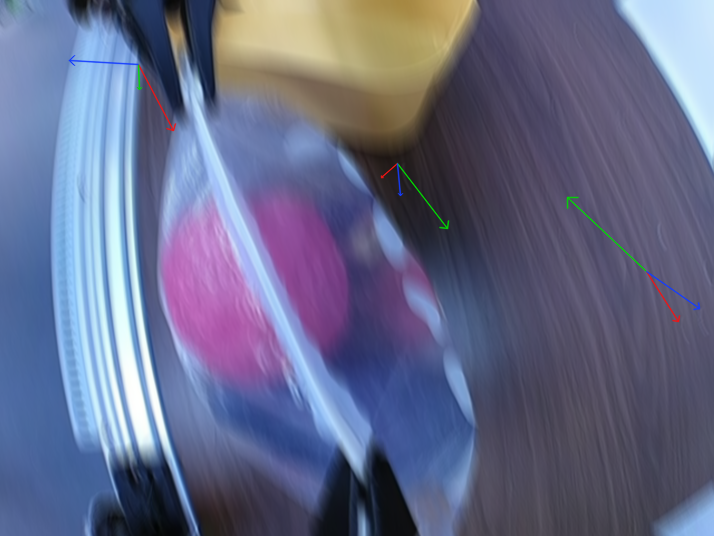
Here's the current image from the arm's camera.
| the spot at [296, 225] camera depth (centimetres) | 13 |
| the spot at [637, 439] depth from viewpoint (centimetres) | 28 |
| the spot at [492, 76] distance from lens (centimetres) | 37 |
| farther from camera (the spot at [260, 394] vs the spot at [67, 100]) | spot at [67, 100] |
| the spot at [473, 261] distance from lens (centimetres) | 33 |
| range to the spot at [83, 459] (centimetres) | 29 |
